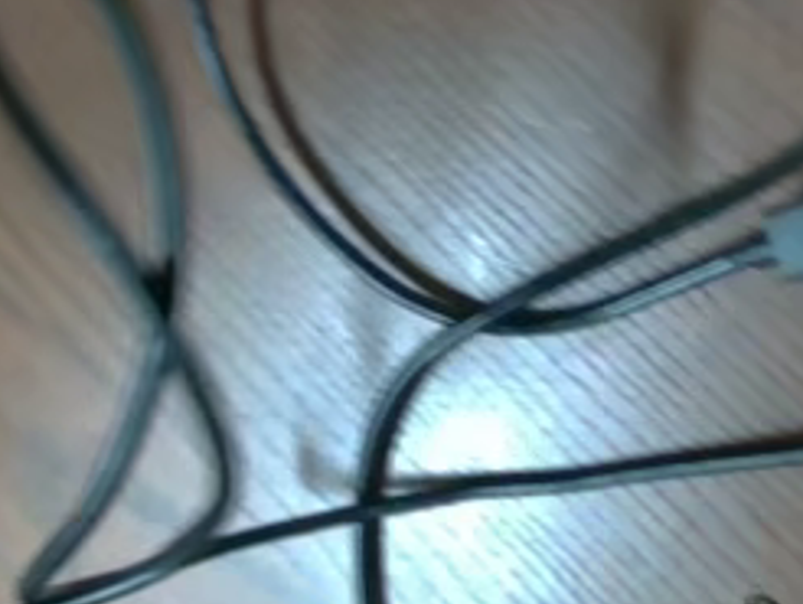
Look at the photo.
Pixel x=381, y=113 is zero centimetres above the table.
